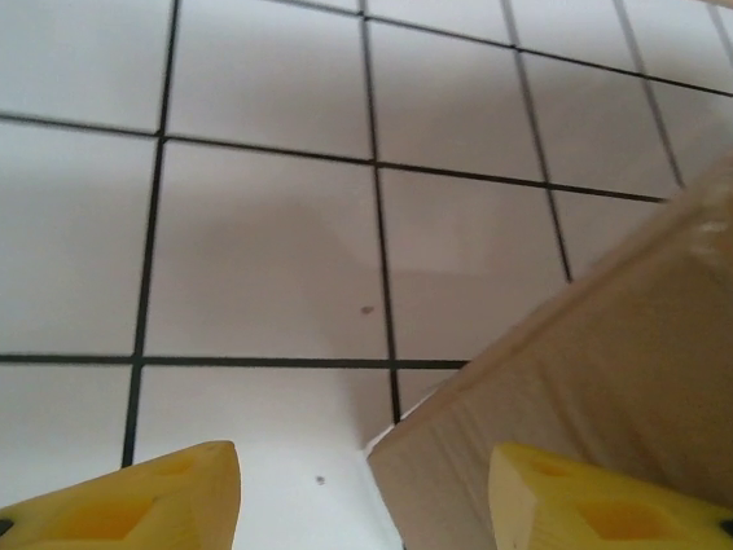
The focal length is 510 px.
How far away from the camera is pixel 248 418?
189mm

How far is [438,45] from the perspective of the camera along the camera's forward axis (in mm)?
300

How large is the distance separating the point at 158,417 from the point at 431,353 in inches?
4.41

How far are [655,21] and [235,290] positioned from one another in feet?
1.231

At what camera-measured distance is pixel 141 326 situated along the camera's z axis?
190mm

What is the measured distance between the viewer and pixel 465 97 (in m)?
0.290

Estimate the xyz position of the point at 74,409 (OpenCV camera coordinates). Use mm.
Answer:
(-101, 46, 173)

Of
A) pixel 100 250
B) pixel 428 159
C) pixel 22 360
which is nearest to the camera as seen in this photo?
pixel 22 360

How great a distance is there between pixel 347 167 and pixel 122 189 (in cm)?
10.1

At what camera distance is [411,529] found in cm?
17.5

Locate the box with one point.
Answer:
[618, 369]

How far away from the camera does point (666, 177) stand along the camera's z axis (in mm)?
317

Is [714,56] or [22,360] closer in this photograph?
[22,360]

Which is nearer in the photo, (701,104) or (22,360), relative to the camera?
(22,360)

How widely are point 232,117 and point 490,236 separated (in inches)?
5.39

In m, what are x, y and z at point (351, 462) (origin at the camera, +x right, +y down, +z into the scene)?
(-0.006, 0.072, 0.194)

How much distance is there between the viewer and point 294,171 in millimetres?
238

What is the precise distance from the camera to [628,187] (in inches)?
11.93
